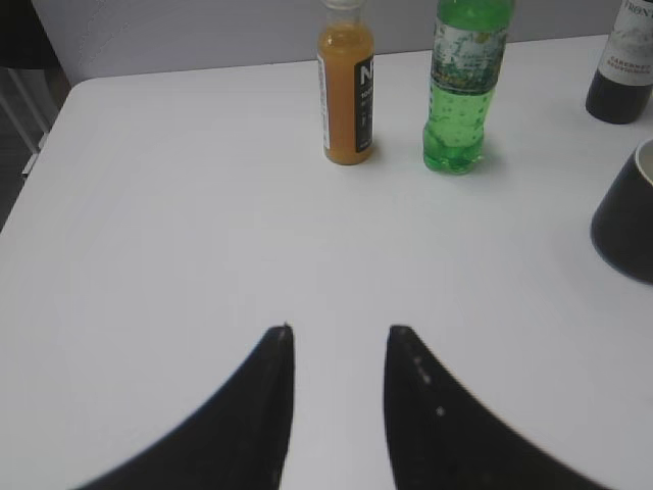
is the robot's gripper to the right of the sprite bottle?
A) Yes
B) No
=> B)
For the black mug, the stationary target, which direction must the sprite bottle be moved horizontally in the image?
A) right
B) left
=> A)
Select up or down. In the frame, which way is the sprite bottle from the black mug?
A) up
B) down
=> A)
